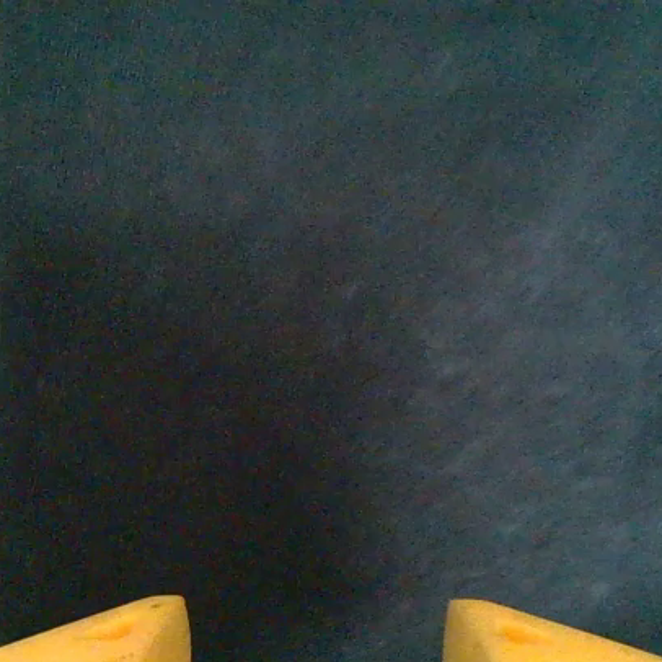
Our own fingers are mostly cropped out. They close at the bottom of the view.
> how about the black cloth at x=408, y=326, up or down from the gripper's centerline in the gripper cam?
Up.
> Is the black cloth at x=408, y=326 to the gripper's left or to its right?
Right.
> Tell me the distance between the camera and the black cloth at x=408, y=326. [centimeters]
12.5cm.
